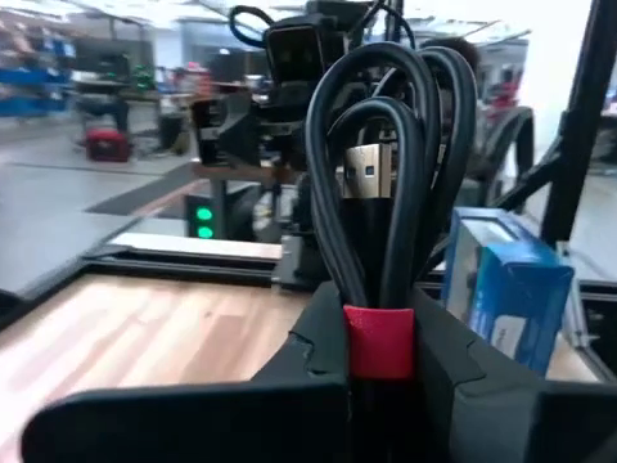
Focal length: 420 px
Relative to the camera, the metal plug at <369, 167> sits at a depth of 10.6 centimeters.
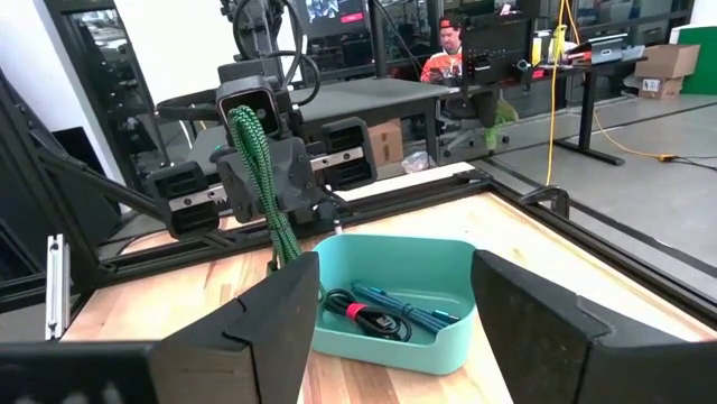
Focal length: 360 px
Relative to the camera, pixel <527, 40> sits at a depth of 221.9 centimeters.
